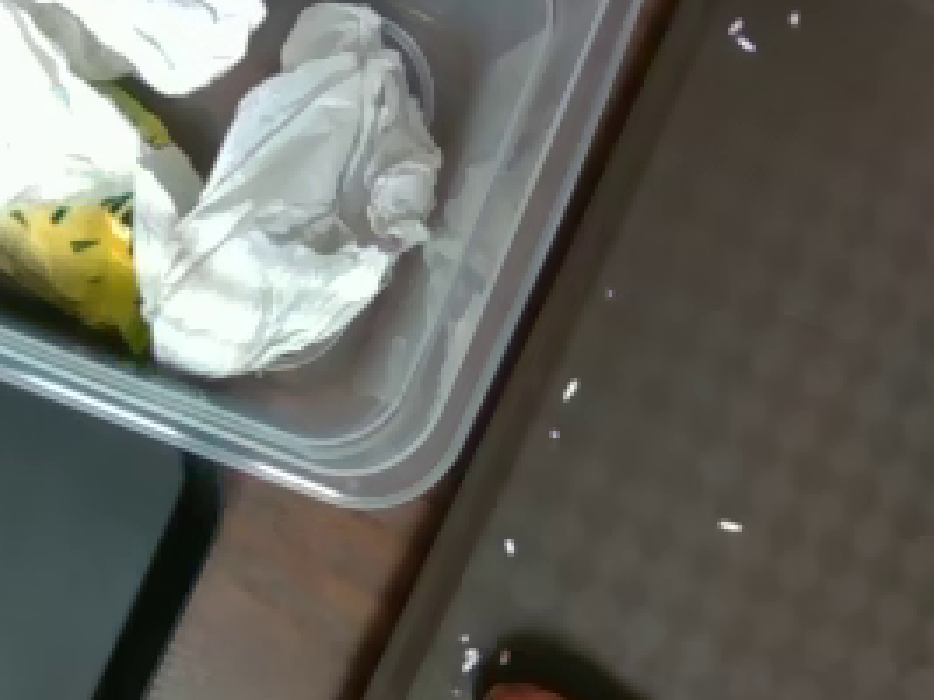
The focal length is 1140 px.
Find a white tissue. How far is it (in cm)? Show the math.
Pixel: (264, 271)
Endpoints: (154, 349), (405, 86)
Size in the image = sqrt((405 - 154)**2 + (349 - 86)**2) = 364 px
Actual size ~ 9.0 cm
Distance from the camera = focal length * actual size / size in the image = 1140 * 9.0 / 364 = 28.2 cm
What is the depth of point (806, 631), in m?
0.33
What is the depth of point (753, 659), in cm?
32.9
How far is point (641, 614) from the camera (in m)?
0.32
